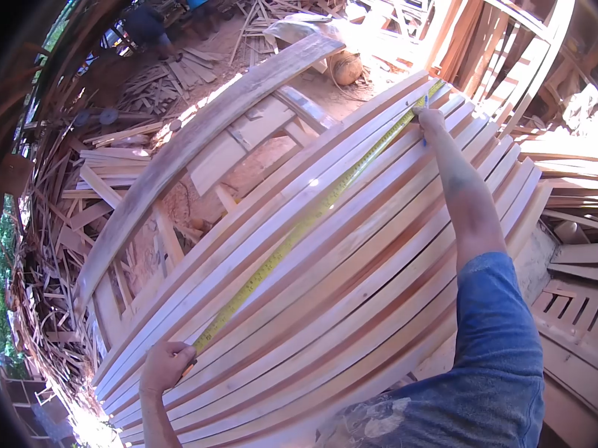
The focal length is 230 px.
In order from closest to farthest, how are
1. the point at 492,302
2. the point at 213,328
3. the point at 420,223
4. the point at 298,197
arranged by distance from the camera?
the point at 492,302
the point at 213,328
the point at 420,223
the point at 298,197

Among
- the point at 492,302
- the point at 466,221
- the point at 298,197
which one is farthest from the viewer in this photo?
the point at 298,197

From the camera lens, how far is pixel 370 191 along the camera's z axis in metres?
0.485

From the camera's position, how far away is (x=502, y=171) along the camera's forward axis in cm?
39.8

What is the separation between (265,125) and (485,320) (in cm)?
82.5

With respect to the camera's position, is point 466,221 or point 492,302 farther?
point 466,221

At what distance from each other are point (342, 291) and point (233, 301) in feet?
0.692

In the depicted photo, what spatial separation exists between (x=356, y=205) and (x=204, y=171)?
0.588 metres

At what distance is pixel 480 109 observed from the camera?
47.66 inches

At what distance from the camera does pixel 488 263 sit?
20.8 cm

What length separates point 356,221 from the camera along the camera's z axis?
1.554ft

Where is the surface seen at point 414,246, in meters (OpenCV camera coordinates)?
(0.235, 0.045, 0.425)

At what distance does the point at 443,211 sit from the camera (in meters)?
0.426

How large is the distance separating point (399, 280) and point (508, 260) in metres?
0.235

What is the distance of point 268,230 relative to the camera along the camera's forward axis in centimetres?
52.9

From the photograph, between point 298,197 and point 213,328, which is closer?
point 213,328

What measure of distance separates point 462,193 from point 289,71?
2.703 ft

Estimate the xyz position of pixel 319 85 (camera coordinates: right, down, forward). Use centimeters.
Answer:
(15.2, -119.5, 171.8)

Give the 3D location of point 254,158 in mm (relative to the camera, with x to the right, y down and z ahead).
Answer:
(-359, -523, 1763)

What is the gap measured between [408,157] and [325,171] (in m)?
0.203

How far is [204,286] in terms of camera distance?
53.7 cm

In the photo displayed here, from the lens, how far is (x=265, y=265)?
1.270ft
